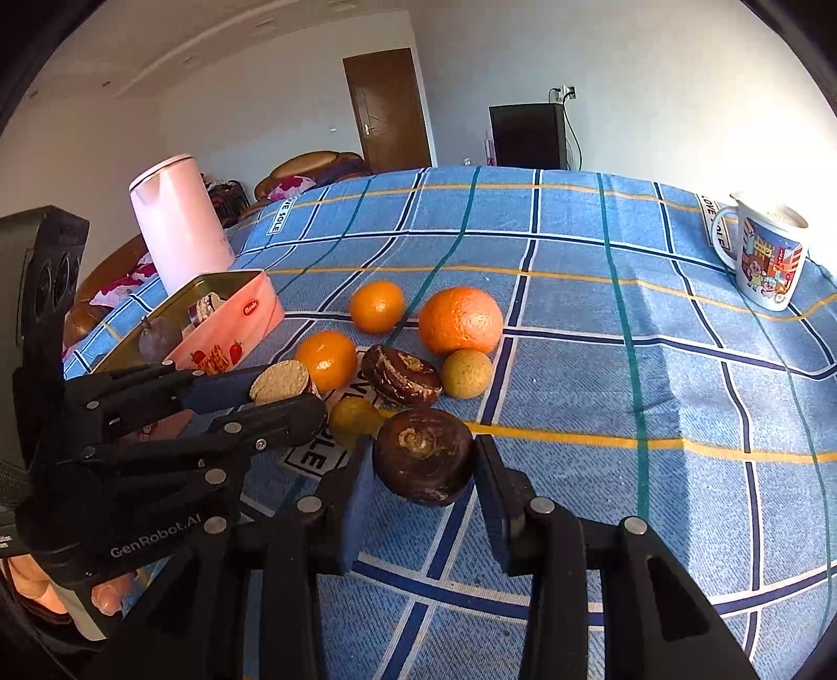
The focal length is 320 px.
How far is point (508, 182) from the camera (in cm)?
33.2
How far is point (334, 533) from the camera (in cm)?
7.0
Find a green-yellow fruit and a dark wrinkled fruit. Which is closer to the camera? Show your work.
Green-yellow fruit: at (466, 371), depth ~ 15.7 cm
Dark wrinkled fruit: at (422, 459), depth ~ 10.7 cm
Comparison: 10.7 < 15.7
Closer: dark wrinkled fruit
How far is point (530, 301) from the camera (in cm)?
22.4
